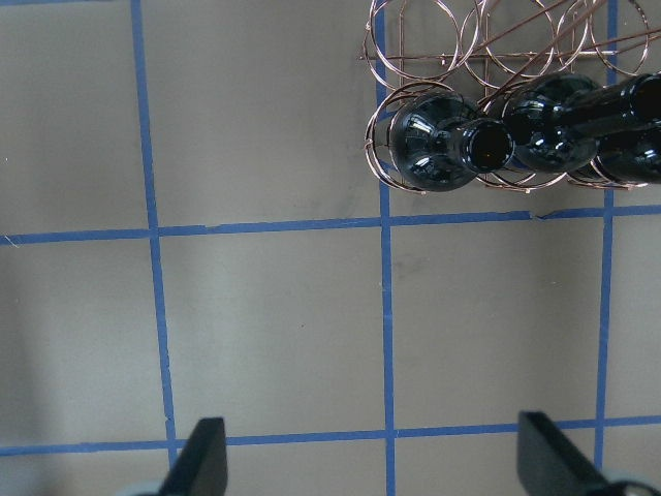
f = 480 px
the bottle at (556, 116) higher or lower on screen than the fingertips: higher
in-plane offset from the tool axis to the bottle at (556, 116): 14 cm to the right / 13 cm up
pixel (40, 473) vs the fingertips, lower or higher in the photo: lower
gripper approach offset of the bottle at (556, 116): 18 cm
